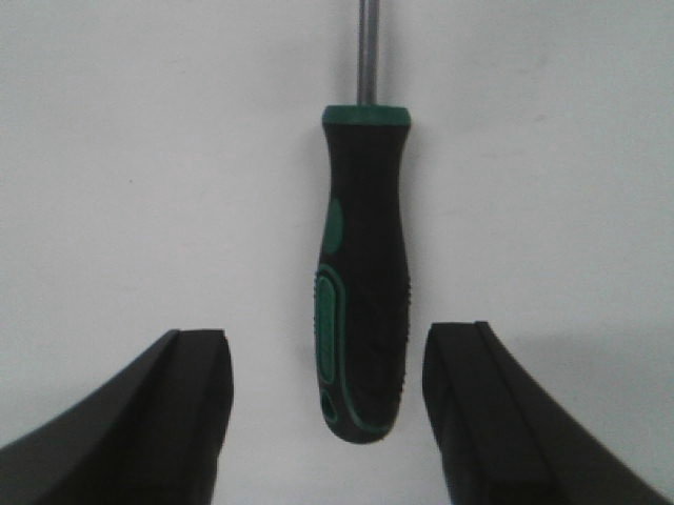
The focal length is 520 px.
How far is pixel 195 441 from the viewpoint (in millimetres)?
80

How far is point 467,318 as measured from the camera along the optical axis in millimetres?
184

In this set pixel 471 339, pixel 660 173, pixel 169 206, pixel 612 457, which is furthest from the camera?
pixel 169 206

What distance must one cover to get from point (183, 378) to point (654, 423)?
0.172 metres

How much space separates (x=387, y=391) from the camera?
0.538 feet

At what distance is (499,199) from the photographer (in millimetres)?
172

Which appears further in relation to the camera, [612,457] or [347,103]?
[347,103]

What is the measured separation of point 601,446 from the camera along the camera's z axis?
0.254ft

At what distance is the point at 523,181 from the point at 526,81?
0.103 feet

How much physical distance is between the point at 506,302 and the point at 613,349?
3.9 cm

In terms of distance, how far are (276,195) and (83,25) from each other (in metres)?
0.087

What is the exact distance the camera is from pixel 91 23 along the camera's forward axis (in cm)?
17.9

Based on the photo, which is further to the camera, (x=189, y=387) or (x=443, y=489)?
(x=443, y=489)

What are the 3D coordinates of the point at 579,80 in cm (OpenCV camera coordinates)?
(7.8, -4.6, 16.1)

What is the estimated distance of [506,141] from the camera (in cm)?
16.8

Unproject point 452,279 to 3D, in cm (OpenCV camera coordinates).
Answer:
(4.4, 1.7, 18.1)

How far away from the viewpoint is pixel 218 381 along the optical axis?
0.326 ft
